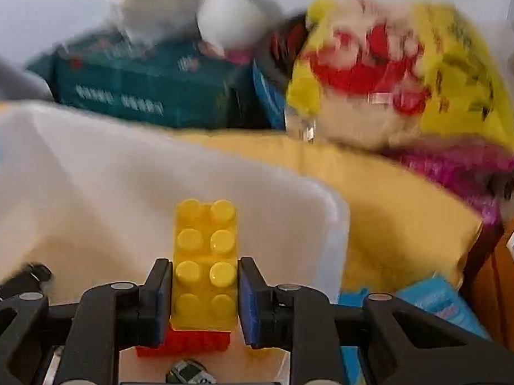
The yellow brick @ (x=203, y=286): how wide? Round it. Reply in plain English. Measured across, the yellow brick @ (x=203, y=286) comes to 2 centimeters.
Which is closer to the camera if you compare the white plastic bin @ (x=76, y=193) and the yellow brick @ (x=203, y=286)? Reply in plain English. For the white plastic bin @ (x=76, y=193) versus the yellow brick @ (x=203, y=286), closer to the camera is the yellow brick.
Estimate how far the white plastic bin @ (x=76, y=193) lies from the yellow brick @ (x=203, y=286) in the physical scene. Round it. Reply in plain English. The segment joining the yellow brick @ (x=203, y=286) and the white plastic bin @ (x=76, y=193) has a length of 24 centimeters.
